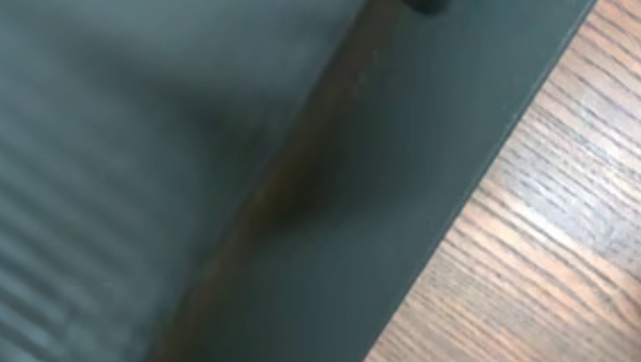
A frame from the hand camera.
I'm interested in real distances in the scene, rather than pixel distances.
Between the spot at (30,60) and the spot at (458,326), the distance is twenty-three centimetres.
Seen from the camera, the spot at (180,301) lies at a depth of thirty-four centimetres.
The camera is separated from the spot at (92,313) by thirty-four centimetres.
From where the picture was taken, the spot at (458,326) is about thirty-four centimetres away.
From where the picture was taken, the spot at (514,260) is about thirty-three centimetres away.
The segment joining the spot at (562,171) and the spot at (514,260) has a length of five centimetres.
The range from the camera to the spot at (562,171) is thirty-three centimetres.
